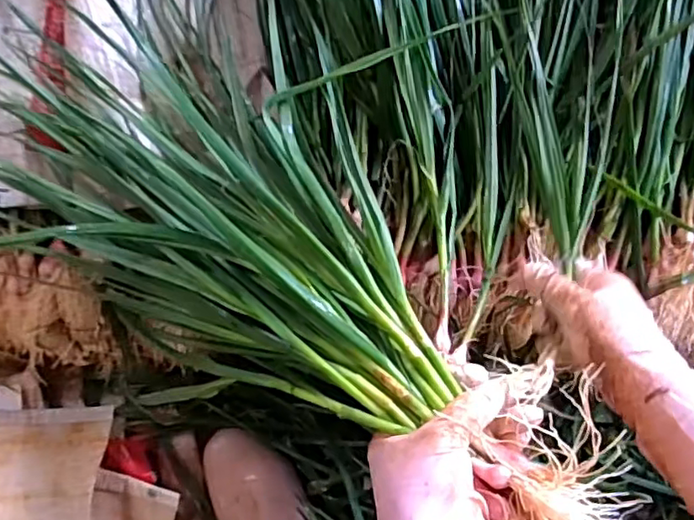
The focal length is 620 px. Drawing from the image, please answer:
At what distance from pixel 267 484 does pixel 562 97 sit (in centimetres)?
45.3

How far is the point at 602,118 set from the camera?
0.479 meters

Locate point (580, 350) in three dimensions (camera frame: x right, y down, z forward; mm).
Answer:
(153, 60, 390)

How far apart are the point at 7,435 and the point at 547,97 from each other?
1.931 ft

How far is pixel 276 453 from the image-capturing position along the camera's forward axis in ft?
2.093

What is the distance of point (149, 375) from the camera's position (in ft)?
2.268

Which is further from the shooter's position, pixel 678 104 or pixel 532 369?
pixel 678 104

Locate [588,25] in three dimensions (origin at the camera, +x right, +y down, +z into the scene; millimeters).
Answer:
(199, -192, 505)

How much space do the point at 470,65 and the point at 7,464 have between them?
0.553 meters

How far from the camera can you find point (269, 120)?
1.579ft

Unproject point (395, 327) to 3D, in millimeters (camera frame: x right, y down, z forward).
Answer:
(31, 43, 390)

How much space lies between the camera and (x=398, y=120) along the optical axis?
517mm

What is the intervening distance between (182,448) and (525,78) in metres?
0.502

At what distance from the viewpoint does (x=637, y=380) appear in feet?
1.174

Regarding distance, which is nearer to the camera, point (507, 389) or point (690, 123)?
point (507, 389)

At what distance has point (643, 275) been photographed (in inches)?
19.99

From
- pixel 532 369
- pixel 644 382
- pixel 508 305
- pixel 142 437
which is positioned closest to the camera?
pixel 644 382

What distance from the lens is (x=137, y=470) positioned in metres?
0.639

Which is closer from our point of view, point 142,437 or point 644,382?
point 644,382

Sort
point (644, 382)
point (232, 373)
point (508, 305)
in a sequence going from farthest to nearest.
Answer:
1. point (508, 305)
2. point (232, 373)
3. point (644, 382)

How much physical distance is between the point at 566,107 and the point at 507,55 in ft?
0.214

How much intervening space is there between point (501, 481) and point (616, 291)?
15.8 cm

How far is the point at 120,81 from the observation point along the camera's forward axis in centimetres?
56.8
